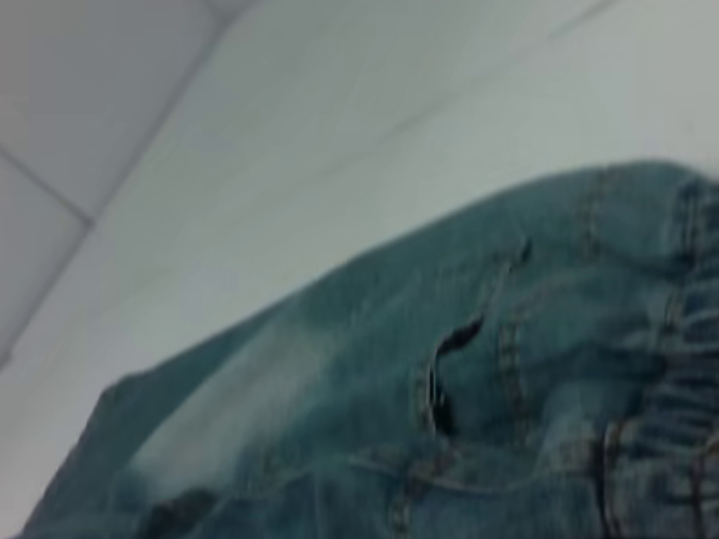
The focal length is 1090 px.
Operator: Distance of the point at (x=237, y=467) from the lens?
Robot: Roughly 512 mm.
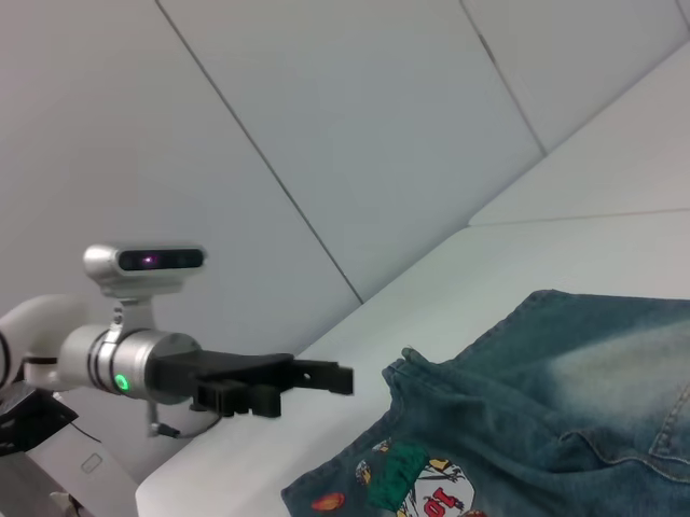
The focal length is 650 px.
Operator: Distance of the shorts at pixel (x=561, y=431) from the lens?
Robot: Roughly 421 mm.
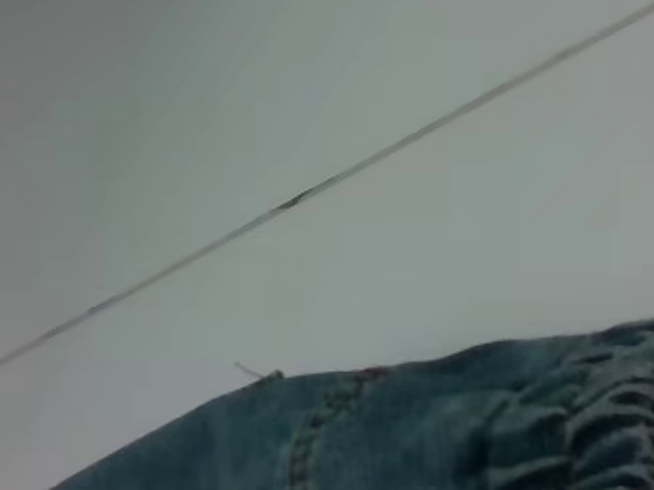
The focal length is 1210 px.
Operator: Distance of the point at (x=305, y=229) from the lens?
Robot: Roughly 446 mm.
